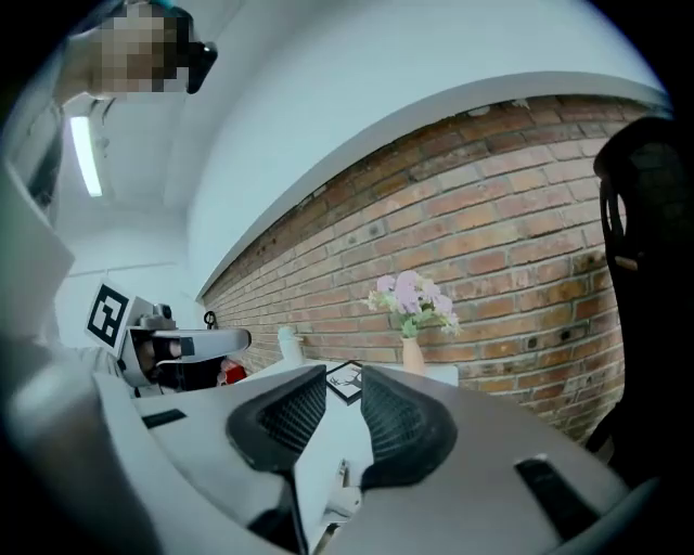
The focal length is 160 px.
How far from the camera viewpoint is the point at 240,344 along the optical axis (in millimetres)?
160

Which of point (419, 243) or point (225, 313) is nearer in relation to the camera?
point (419, 243)

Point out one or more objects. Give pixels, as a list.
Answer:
- metal clip [343,499]

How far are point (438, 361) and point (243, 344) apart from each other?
0.496m

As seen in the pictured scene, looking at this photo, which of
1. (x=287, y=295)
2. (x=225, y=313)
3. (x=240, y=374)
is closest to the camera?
(x=287, y=295)

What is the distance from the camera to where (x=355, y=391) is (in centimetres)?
40.2

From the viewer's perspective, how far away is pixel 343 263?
22.63 inches

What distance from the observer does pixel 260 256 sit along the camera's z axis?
0.884 m

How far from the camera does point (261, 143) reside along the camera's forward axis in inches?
21.00

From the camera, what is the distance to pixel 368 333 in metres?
0.548

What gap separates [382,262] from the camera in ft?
1.623

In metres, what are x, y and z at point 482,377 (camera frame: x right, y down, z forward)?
(0.384, 0.280, 0.350)

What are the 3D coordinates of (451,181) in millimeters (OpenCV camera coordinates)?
(277, -263, 356)

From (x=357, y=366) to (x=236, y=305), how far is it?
1149 mm

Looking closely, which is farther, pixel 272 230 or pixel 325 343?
pixel 272 230

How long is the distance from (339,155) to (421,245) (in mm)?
348

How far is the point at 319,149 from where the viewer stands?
1.310 feet

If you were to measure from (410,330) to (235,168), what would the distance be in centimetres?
108.3
